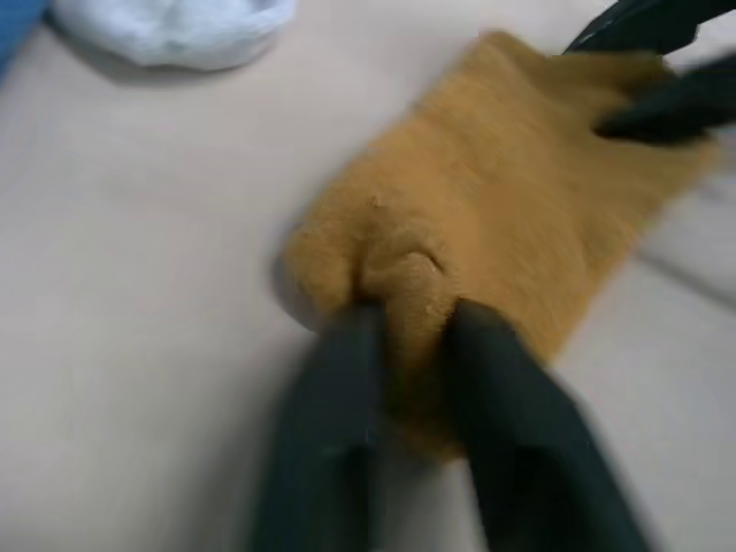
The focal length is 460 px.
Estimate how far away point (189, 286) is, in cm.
10.3
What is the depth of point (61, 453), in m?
0.081
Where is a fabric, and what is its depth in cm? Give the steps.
Position in the image: (491, 200)
Edges: (405, 121), (588, 303)
Size in the image = √((588 - 405)² + (303 - 121)²) = 258 px
Actual size ≈ 7.5 cm
Distance from the camera = focal length · actual size / size in the image = 460 · 7.5 / 258 = 13.4 cm
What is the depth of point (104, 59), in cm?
13.7
